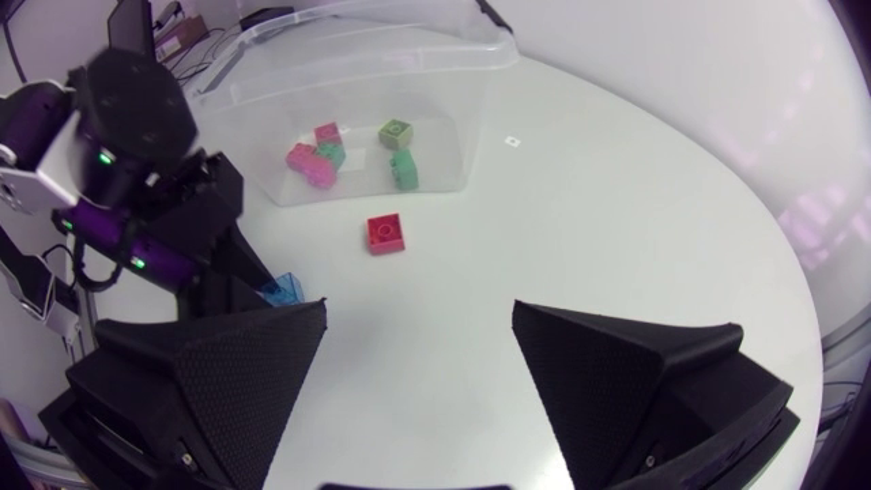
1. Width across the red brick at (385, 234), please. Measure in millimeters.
~34 millimeters
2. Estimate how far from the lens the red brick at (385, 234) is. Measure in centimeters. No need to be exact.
~29 centimeters
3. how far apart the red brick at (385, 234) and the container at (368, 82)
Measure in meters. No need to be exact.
~0.14 meters
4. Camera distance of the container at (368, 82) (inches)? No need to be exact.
~8 inches
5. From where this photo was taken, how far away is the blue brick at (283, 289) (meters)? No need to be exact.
~0.25 meters
